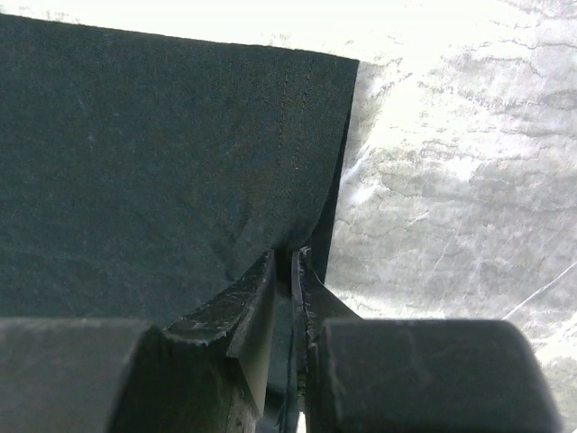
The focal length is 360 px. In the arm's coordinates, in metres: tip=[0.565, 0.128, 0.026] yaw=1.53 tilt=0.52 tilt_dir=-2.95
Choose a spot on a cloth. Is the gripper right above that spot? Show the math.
Cloth: pixel (180, 153)
Where the gripper would land: (283, 257)
Error right in the image ≈ -0.041 m
Error up in the image ≈ 0.043 m
Image right, in the arm's axes = (cos(yaw), sin(yaw)) = (cos(1.53), sin(1.53)) = (0.041, 0.999)
Image up, in the arm's axes = (-sin(yaw), cos(yaw)) = (-0.999, 0.041)
Move = error right · image right + error up · image up = -0.041 · (0.041, 0.999) + 0.043 · (-0.999, 0.041) = (-0.045, -0.039) m
New position = tip + move = (0.565, 0.128) + (-0.045, -0.039) = (0.520, 0.089) m
Length of the move = √((-0.045)² + (-0.039)²) = 0.060 m
Lined up (within 0.02 m)? 0.060 ≥ 0.02, so no
